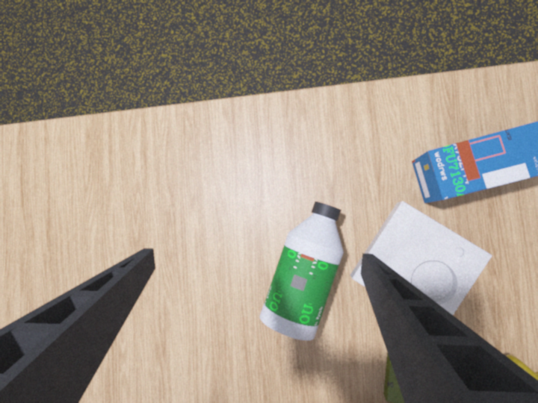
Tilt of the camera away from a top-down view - 8°
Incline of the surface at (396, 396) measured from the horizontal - 0°
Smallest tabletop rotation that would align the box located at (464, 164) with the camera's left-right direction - 14°
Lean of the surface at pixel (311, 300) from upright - 63°
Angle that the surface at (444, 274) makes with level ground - 0°
